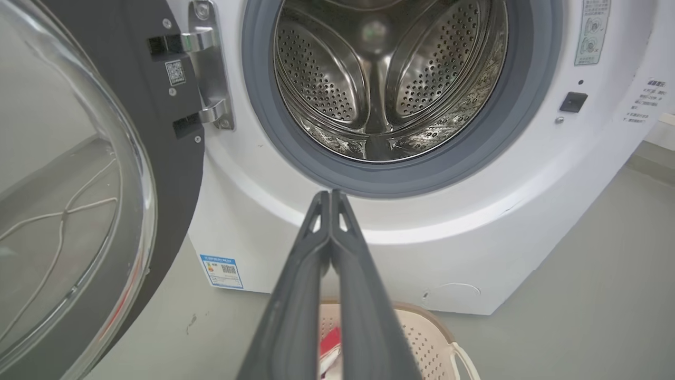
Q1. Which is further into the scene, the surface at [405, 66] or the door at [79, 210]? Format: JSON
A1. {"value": "surface at [405, 66]"}

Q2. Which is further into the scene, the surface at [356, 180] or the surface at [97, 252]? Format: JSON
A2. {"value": "surface at [356, 180]"}

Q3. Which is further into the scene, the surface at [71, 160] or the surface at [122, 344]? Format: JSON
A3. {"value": "surface at [122, 344]"}

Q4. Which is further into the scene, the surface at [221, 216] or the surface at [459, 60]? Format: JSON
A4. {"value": "surface at [459, 60]"}

